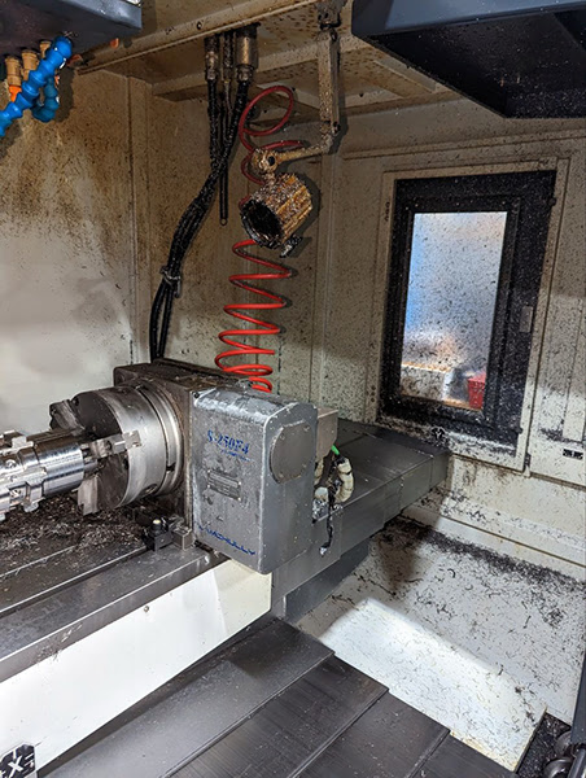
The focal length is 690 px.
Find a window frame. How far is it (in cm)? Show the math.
Pixel: (507, 301)
Opposite edges: (455, 431), (489, 174)
Apparent size = sqrt((489 - 455)**2 + (431 - 174)**2) = 259 px
True size ~ 66.9 cm
Distance = focal length * true size / apparent size = 690 * 66.9 / 259 = 178.2 cm
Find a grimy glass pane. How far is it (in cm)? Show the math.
Pixel: (450, 305)
Opposite edges: (440, 401), (460, 214)
Apparent size = sqrt((460 - 440)**2 + (401 - 214)**2) = 188 px
True size ~ 50.7 cm
Distance = focal length * true size / apparent size = 690 * 50.7 / 188 = 186.1 cm
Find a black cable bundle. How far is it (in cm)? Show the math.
Pixel: (193, 222)
Opposite edges: (152, 359), (240, 82)
Apparent size = sqrt((240 - 152)**2 + (359 - 82)**2) = 291 px
True size ~ 75.3 cm
Distance = focal length * true size / apparent size = 690 * 75.3 / 291 = 178.5 cm
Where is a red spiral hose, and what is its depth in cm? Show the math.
Pixel: (267, 265)
Opposite edges: (252, 384), (267, 88)
Apparent size = sqrt((267 - 252)**2 + (384 - 88)**2) = 296 px
True size ~ 85.1 cm
Distance = focal length * true size / apparent size = 690 * 85.1 / 296 = 198.4 cm
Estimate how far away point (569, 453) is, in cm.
171.5
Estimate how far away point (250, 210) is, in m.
1.592
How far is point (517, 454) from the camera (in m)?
1.797
